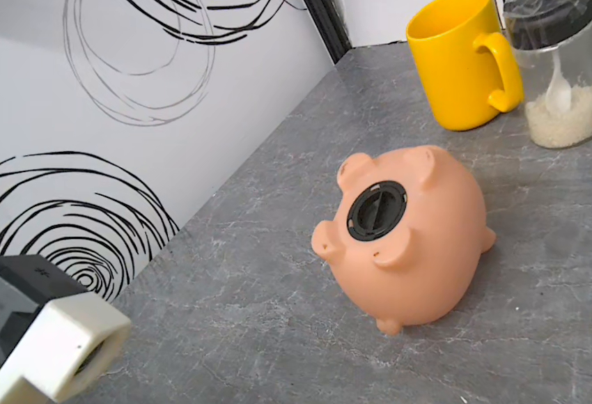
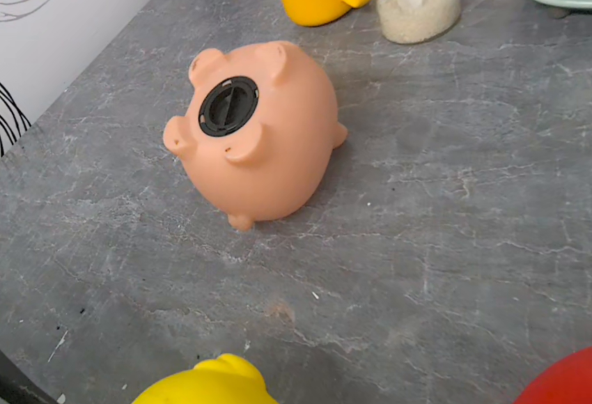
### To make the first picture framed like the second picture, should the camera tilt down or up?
down

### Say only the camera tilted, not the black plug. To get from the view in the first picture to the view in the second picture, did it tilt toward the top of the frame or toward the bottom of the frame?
toward the bottom of the frame

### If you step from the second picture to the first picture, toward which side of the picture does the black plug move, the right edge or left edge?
right edge

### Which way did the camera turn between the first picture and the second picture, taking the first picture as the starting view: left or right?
right

